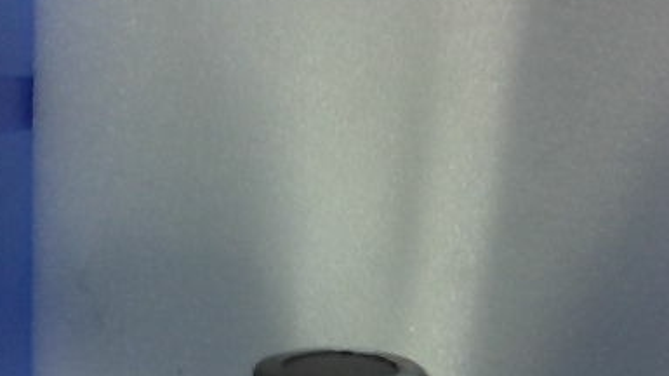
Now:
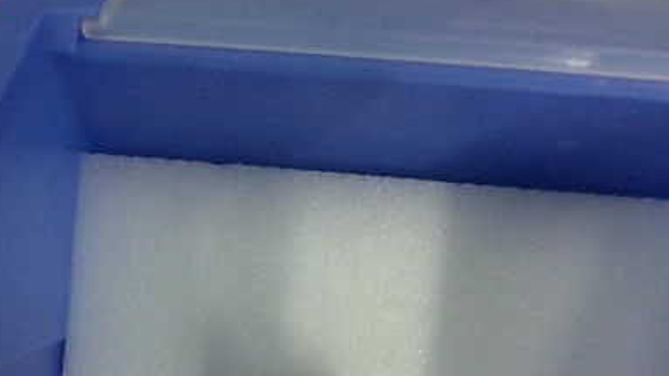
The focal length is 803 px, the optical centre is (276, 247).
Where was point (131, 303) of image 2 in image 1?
[114, 25]
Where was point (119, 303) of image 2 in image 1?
[99, 25]
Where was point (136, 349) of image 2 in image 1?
[124, 85]
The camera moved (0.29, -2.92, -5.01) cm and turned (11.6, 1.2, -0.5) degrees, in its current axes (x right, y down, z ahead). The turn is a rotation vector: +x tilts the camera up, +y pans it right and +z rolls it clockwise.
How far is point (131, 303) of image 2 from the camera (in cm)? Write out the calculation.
Match in image 1: (114, 25)
Lens distortion: small
Corrected for the turn = (114, 25) rotated by (-11.6, -1.2, 0.5) degrees = (103, 191)
Disparity in y = 191 - 303 = -112 px
Pixels from centre = 191 - 247 = -56 px
Depth = (focal length * move down - pixels from centre * move ahead) / disparity = (803 * (-2.92) - (-56) * (-5.01)) / (-112) = (-2344.76 - 280.56) / (-112) = -2625.32 / (-112) = 23.4 cm
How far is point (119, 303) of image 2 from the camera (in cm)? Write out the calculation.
Match in image 1: (99, 25)
Lens distortion: small
Corrected for the turn = (99, 25) rotated by (-11.6, -1.2, 0.5) degrees = (89, 191)
Disparity in y = 191 - 303 = -112 px
Pixels from centre = 191 - 247 = -56 px
Depth = (focal length * move down - pixels from centre * move ahead) / disparity = (803 * (-2.92) - (-56) * (-5.01)) / (-112) = (-2344.76 - 280.56) / (-112) = -2625.32 / (-112) = 23.4 cm
